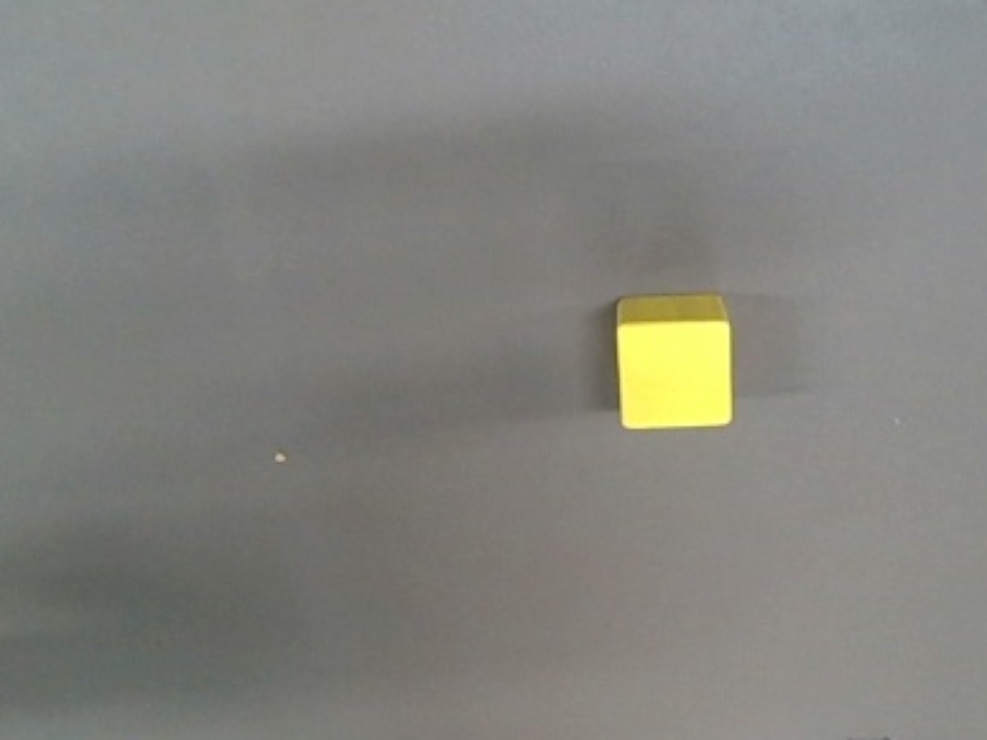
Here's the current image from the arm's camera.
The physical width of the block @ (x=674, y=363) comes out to fifty-two millimetres.
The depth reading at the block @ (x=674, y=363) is four hundred forty-three millimetres.
